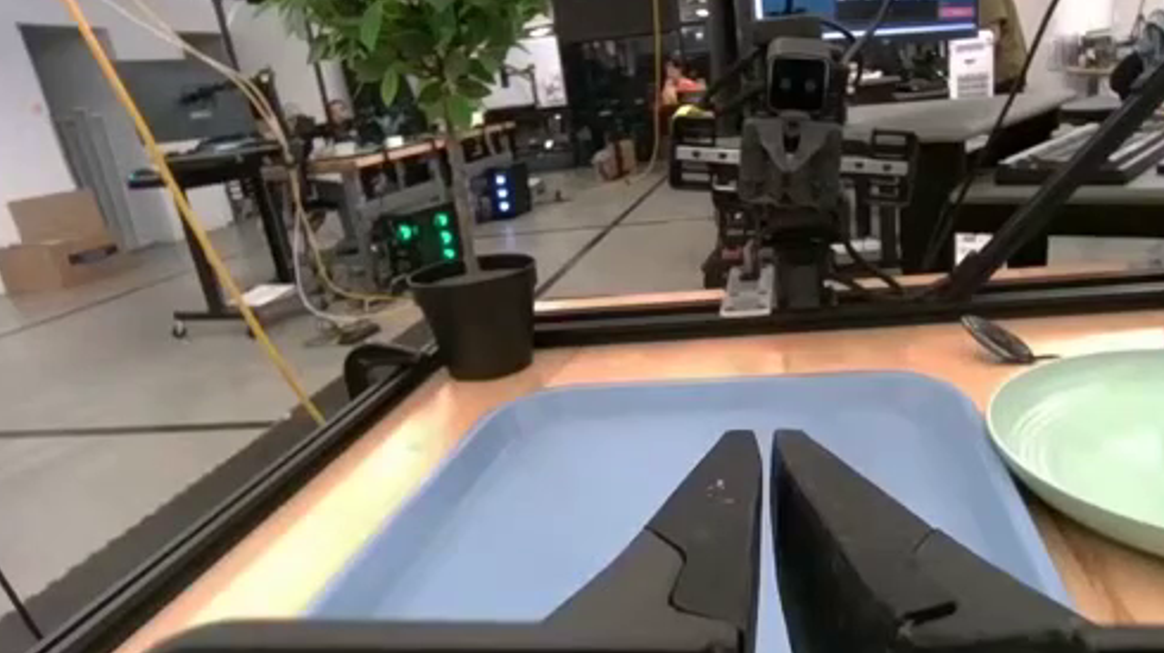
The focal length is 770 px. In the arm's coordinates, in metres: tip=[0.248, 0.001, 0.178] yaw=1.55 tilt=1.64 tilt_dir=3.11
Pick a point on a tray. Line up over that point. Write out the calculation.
Tray: pixel (552, 485)
Where the gripper would land: below the image
Offset right in the image: about -0.123 m
Offset up in the image: about 0.360 m
Image right, in the arm's axes = (cos(yaw), sin(yaw)) = (cos(1.55), sin(1.55)) = (0.021, 1.000)
Image up, in the arm's axes = (-sin(yaw), cos(yaw)) = (-1.000, 0.021)
Move = offset right * image right + offset up * image up = -0.123 * (0.021, 1.000) + 0.360 * (-1.000, 0.021) = (-0.363, -0.115) m
Target = tip + move = (0.248, 0.001) + (-0.363, -0.115) = (-0.115, -0.114) m
Length of the move = sqrt((-0.363)^2 + (-0.115)^2) = 0.381 m
Lined up to begin with (within 0.02 m)? 0.381 >= 0.02, so no
